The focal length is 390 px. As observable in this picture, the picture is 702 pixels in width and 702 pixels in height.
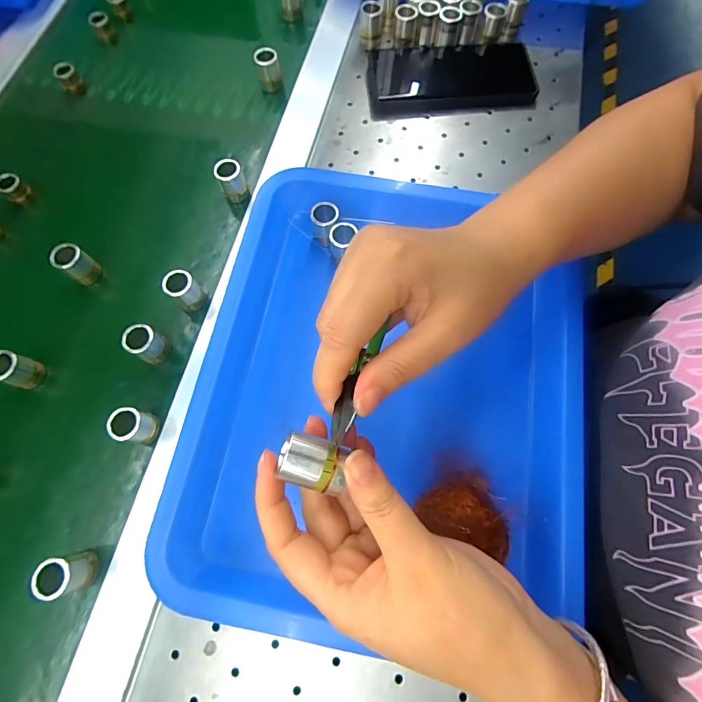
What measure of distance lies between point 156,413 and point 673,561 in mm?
333

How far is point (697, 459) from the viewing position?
0.626 feet

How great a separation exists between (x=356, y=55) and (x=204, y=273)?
287 mm

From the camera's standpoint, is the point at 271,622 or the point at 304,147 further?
the point at 304,147

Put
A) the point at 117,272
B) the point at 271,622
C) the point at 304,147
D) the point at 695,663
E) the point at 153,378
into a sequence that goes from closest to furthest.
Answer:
the point at 695,663
the point at 271,622
the point at 153,378
the point at 117,272
the point at 304,147

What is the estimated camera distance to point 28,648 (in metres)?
0.251

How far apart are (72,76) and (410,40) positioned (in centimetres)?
34.8

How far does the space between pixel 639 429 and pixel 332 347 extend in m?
0.183

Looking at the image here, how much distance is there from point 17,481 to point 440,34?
0.555 meters

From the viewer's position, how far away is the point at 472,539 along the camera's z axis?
23.4 cm

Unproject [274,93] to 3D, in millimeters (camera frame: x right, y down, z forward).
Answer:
(-80, -269, 409)

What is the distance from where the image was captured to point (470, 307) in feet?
0.576

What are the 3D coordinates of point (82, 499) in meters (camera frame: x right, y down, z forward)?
(-0.192, 0.106, 0.281)

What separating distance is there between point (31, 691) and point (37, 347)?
0.807 feet

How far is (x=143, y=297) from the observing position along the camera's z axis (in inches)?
13.63

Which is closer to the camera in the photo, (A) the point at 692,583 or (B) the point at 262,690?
(A) the point at 692,583

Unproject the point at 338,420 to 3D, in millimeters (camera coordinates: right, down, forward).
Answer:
(-6, 33, 188)

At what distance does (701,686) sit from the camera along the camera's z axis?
166 millimetres

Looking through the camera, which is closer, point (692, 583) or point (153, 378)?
point (692, 583)

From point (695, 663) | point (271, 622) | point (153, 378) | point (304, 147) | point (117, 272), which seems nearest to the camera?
point (695, 663)

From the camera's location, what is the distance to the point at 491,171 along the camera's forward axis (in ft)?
1.196

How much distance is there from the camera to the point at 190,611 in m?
0.225

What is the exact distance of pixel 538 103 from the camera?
1.275ft
